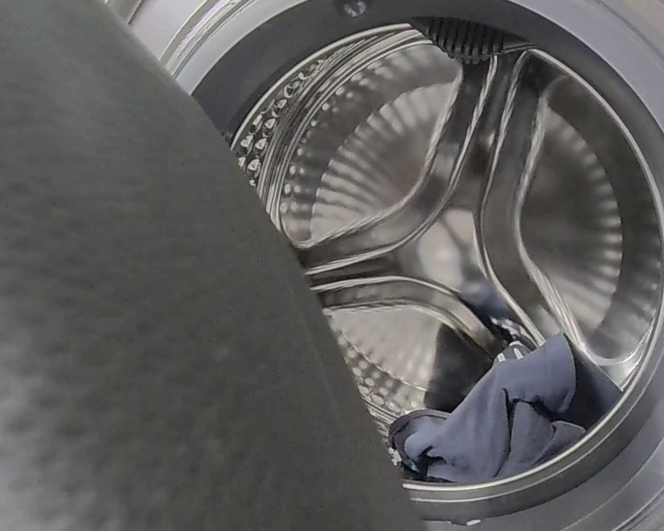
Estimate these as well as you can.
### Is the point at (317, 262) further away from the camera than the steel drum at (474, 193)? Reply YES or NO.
YES

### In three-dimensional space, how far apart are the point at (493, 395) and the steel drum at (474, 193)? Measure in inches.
Roughly 8.2 in

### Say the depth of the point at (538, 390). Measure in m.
Roughly 0.268 m

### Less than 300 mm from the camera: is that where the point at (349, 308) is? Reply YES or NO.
NO

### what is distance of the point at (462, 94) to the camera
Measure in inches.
Roughly 16.4 in

